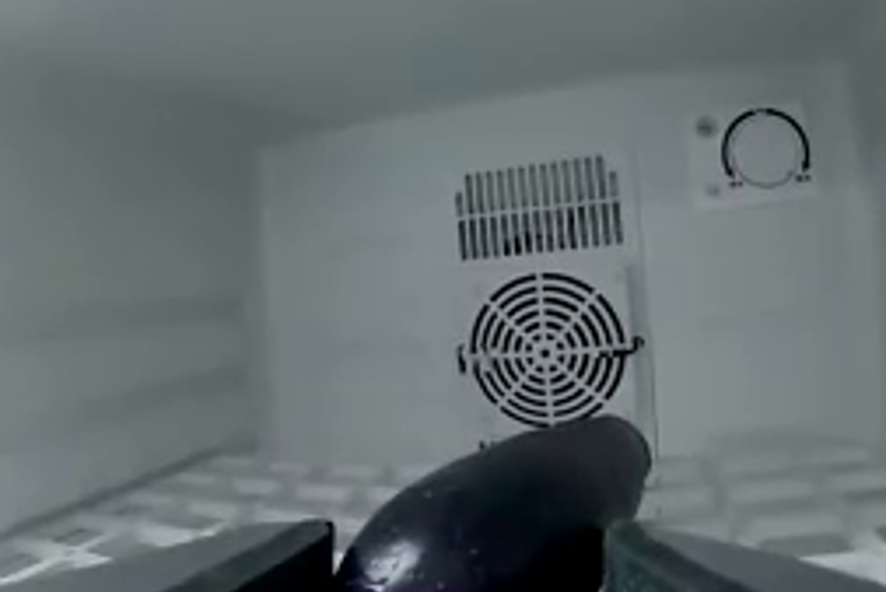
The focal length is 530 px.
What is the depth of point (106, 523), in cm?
17.1
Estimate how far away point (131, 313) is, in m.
0.221
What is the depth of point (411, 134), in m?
0.292
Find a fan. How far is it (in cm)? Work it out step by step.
Pixel: (548, 341)
Endpoints: (493, 406), (605, 294)
Apparent size = sqrt((605 - 493)**2 + (406 - 294)**2) = 158 px
Physical size ~ 8.1 cm
Depth = focal length * physical size / apparent size = 530 * 8.1 / 158 = 27.2 cm
